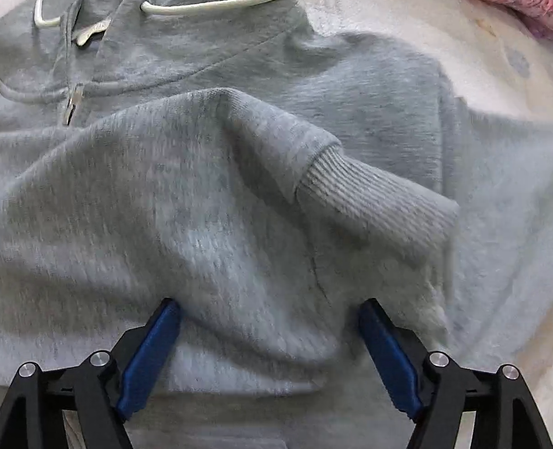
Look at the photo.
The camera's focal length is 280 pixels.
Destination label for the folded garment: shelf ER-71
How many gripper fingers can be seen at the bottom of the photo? There are two gripper fingers.
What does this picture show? A grey zip-up garment with pale drawstrings lies with a sleeve folded across it, while two gripper fingers with blue pads reach in from the bottom edge.
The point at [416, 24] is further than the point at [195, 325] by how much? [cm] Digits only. 6.2
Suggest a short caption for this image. Gripper above a grey zip-up top
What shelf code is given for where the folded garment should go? ER-71
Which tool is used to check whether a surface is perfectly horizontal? A spirit level
